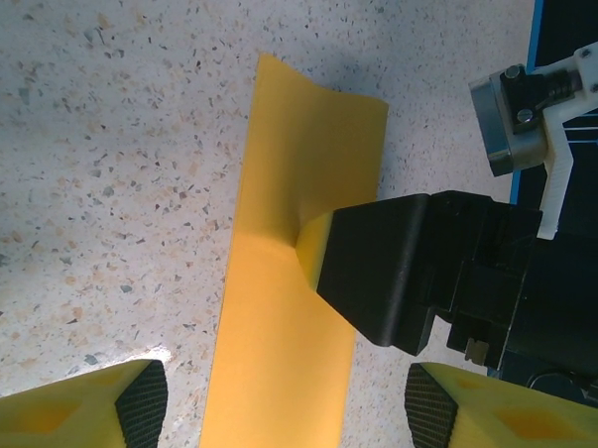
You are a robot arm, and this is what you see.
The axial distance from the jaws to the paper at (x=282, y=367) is 0.088m.
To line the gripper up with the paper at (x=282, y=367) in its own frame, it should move 0.002m to the left and 0.086m down.
